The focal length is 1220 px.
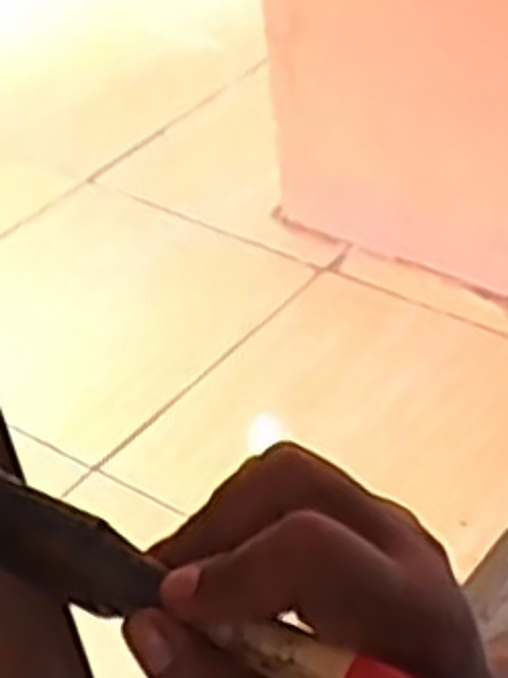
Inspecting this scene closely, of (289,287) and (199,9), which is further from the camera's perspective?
(199,9)

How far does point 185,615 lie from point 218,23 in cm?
163.6

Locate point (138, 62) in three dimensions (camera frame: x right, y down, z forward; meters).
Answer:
(-0.168, -0.406, 1.871)

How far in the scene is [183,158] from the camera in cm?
162.4

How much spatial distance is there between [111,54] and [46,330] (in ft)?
2.305

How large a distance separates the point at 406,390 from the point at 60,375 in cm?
35.8

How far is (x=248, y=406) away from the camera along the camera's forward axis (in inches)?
48.90

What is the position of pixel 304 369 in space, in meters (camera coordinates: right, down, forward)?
(0.054, 0.033, 1.299)

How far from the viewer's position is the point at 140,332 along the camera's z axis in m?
1.345

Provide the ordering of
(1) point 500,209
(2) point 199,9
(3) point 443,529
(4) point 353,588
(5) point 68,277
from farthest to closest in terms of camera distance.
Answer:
(2) point 199,9, (5) point 68,277, (1) point 500,209, (3) point 443,529, (4) point 353,588

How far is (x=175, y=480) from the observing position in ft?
3.928

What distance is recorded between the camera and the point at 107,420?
1.245 metres

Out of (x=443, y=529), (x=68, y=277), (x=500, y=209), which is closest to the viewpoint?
(x=443, y=529)

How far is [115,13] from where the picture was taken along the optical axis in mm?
1894

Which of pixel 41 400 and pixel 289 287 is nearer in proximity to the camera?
pixel 41 400

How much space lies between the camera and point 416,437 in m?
1.209

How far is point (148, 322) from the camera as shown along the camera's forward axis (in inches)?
53.67

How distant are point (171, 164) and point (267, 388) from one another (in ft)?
1.541

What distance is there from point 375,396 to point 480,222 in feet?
0.710

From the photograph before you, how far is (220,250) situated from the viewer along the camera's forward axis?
148.8 centimetres

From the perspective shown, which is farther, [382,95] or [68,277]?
[68,277]

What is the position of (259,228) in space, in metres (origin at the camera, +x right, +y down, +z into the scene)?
(0.007, -0.134, 1.520)

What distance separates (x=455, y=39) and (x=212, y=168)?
457mm
